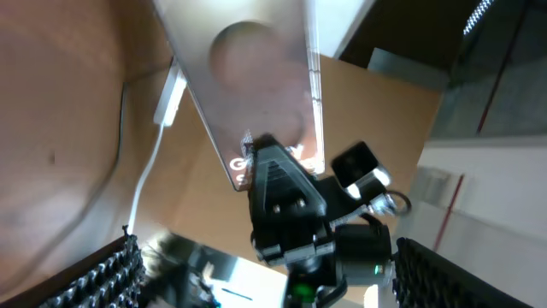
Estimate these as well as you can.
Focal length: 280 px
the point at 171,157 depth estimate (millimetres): 807
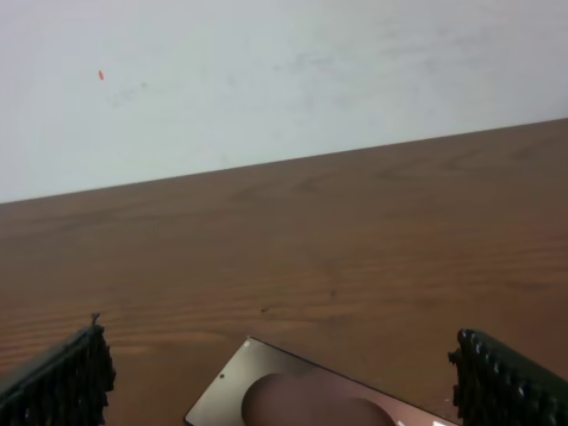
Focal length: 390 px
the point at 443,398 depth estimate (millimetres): 248
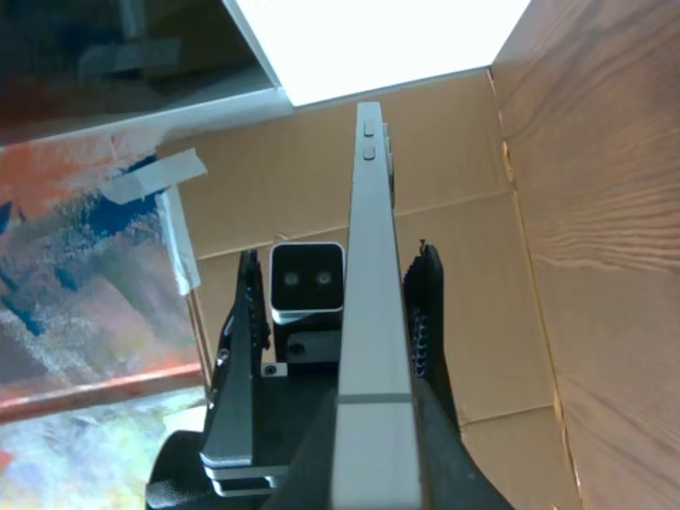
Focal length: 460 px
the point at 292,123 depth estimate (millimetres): 796
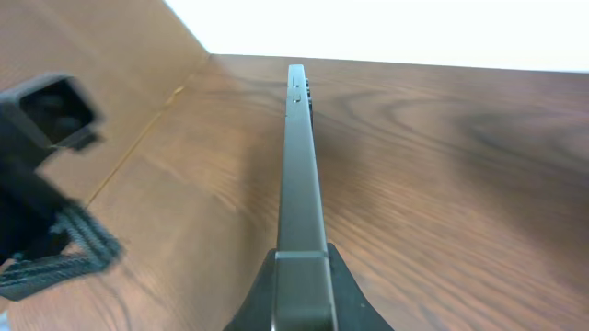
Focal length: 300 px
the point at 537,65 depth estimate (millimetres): 385
